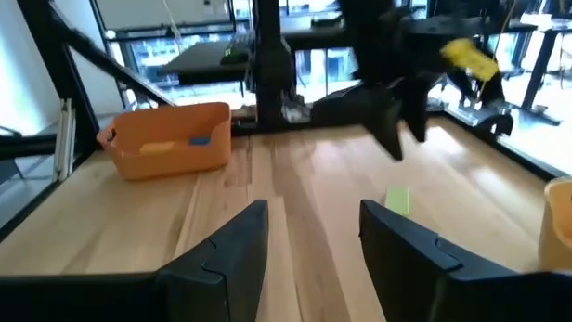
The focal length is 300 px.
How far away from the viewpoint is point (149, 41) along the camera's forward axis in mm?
2935

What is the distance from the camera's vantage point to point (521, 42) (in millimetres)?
3307

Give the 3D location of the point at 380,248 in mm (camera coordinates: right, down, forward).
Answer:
(27, 25, 86)

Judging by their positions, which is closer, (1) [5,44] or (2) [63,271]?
(2) [63,271]

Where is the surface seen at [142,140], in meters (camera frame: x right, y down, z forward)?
(-0.267, -0.038, 0.562)

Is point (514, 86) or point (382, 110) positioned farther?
point (514, 86)

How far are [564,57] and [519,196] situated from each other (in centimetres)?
382.3

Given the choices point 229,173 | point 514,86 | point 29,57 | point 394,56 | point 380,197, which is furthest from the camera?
point 514,86

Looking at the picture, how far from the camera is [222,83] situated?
957 mm

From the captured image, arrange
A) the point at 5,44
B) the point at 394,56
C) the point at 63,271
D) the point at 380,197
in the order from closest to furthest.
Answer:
the point at 394,56 < the point at 63,271 < the point at 380,197 < the point at 5,44

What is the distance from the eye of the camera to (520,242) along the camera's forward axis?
0.322 m

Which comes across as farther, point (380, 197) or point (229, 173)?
point (229, 173)

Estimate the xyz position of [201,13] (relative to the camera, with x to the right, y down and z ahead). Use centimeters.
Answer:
(-79.2, -139.1, 283.1)

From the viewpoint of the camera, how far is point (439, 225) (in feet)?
1.162

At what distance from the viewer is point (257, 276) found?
85mm

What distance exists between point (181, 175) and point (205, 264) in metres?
0.455

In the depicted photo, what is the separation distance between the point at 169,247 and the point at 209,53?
36.42 inches

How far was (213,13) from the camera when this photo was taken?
284.6cm

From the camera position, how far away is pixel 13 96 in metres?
2.612

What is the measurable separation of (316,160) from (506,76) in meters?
3.741

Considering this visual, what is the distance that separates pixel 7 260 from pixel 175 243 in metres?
0.191

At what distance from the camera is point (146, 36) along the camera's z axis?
2.878m

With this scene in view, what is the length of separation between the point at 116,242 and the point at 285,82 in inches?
14.96
